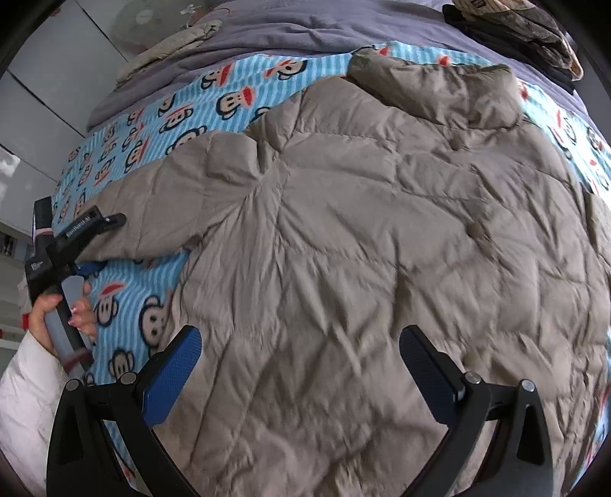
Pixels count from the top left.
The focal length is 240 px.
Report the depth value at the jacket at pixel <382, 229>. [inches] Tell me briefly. The jacket at pixel <382, 229> is at a depth of 6.8 in.
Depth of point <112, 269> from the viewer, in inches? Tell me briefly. Measured from the camera, point <112, 269> is 10.9 in away.
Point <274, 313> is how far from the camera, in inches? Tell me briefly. The z-distance from the camera to point <274, 313> is 7.8 in.
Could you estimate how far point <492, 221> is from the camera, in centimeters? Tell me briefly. Relative to the camera, point <492, 221> sits at a depth of 14.5 cm.
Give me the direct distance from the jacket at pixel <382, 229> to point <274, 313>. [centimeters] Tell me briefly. distance from the jacket at pixel <382, 229> to point <274, 313> is roughly 11.3 cm
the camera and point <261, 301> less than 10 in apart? yes
